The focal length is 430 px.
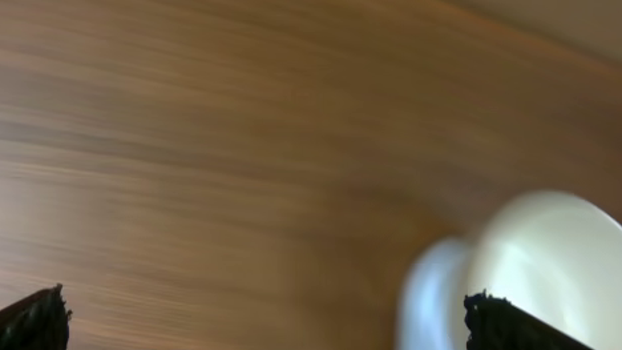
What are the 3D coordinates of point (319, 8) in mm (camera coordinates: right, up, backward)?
(8, 160, -414)

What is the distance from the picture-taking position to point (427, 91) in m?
0.435

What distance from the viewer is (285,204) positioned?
0.358m

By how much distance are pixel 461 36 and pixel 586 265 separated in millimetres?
253

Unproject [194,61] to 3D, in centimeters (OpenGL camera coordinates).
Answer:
(-9.9, 9.6, -35.9)

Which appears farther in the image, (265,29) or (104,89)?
(265,29)

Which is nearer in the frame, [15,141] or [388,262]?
[15,141]

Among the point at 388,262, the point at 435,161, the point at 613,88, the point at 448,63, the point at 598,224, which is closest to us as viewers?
the point at 598,224

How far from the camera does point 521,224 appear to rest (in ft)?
1.009

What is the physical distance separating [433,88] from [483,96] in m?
0.059

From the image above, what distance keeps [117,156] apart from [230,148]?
0.089m

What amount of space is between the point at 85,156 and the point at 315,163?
185mm

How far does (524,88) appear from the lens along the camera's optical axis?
48.0cm

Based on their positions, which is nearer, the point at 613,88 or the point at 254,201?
the point at 254,201

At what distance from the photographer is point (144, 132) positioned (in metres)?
0.332

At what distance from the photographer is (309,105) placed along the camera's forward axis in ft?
1.268

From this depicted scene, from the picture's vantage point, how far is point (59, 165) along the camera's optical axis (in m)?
0.305

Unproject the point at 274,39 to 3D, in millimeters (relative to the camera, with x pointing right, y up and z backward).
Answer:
(-34, 124, -390)

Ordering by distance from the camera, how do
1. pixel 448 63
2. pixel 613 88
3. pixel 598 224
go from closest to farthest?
pixel 598 224, pixel 448 63, pixel 613 88

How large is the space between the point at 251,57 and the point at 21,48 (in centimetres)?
18.3

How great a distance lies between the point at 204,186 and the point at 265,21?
16.5 cm

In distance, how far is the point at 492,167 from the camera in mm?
441

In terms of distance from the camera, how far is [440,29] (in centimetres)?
45.9
